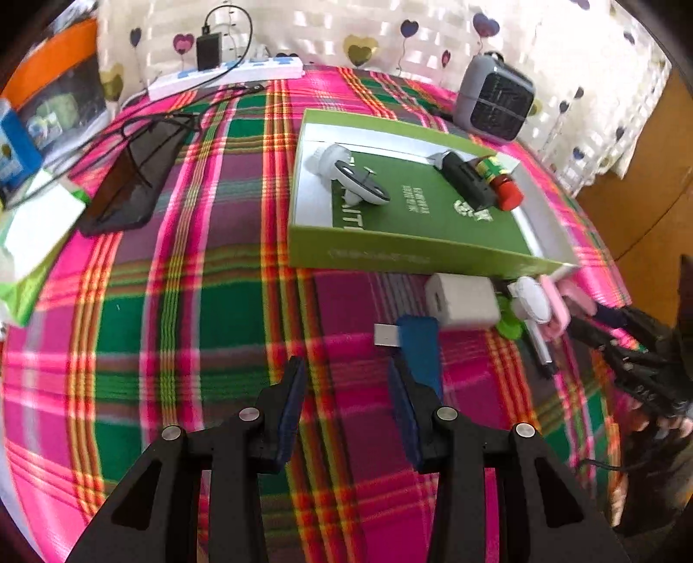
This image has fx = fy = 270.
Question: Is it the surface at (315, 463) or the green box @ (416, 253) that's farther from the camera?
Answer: Looks like the green box @ (416, 253).

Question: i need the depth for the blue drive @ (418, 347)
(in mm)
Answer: Close to 129 millimetres.

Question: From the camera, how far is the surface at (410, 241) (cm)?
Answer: Estimated at 13 centimetres.

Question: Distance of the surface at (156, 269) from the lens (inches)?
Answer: Estimated at 5 inches.

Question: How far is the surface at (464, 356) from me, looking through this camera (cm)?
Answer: I'd say 15 centimetres.

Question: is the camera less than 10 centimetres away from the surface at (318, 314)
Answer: no

